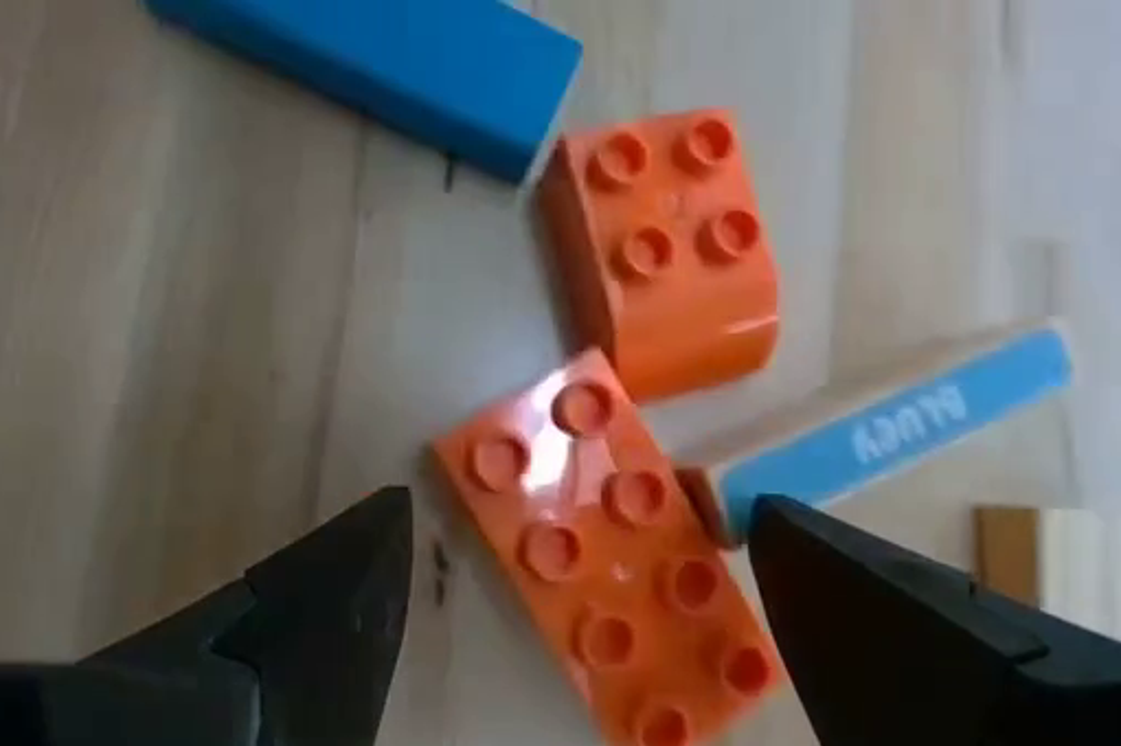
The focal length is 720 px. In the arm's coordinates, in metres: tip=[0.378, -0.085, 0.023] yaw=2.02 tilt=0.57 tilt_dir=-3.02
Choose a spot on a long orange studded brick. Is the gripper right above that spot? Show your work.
Long orange studded brick: at (613, 573)
Spot straight below the gripper: (590, 522)
Offset right in the image: about 0.004 m
Offset up in the image: about -0.008 m
Image right, in the arm's axes = (cos(yaw), sin(yaw)) = (cos(2.02), sin(2.02)) = (-0.434, 0.901)
Image up, in the arm's axes = (-sin(yaw), cos(yaw)) = (-0.901, -0.434)
Move = offset right * image right + offset up * image up = 0.004 * (-0.434, 0.901) + (-0.008) * (-0.901, -0.434) = (0.005, 0.007) m
Goal = tip + move = (0.378, -0.085) + (0.005, 0.007) = (0.383, -0.078) m
Distance to move = sqrt(0.005^2 + 0.007^2) = 0.009 m
Lined up (within 0.02 m)? 0.009 < 0.02, so yes
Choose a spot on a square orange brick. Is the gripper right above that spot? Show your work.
Square orange brick: at (663, 249)
Spot straight below the gripper: (590, 522)
Offset right in the image: about 0.012 m
Offset up in the image: about 0.044 m
Image right, in the arm's axes = (cos(yaw), sin(yaw)) = (cos(2.02), sin(2.02)) = (-0.434, 0.901)
Image up, in the arm's axes = (-sin(yaw), cos(yaw)) = (-0.901, -0.434)
Move = offset right * image right + offset up * image up = 0.012 * (-0.434, 0.901) + 0.044 * (-0.901, -0.434) = (-0.045, -0.008) m
Goal = tip + move = (0.378, -0.085) + (-0.045, -0.008) = (0.333, -0.093) m
Distance to move = sqrt((-0.045)^2 + (-0.008)^2) = 0.046 m
Lined up (within 0.02 m)? 0.046 >= 0.02, so no
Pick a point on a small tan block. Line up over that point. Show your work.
Small tan block: at (1008, 547)
Spot straight below the gripper: (590, 522)
Offset right in the image: about 0.090 m
Offset up in the image: about -0.005 m
Image right, in the arm's axes = (cos(yaw), sin(yaw)) = (cos(2.02), sin(2.02)) = (-0.434, 0.901)
Image up, in the arm's axes = (-sin(yaw), cos(yaw)) = (-0.901, -0.434)
Move = offset right * image right + offset up * image up = 0.090 * (-0.434, 0.901) + (-0.005) * (-0.901, -0.434) = (-0.035, 0.083) m
Goal = tip + move = (0.378, -0.085) + (-0.035, 0.083) = (0.343, -0.002) m
Distance to move = sqrt((-0.035)^2 + 0.083^2) = 0.090 m
Lined up to begin with (within 0.02 m)? 0.090 >= 0.02, so no
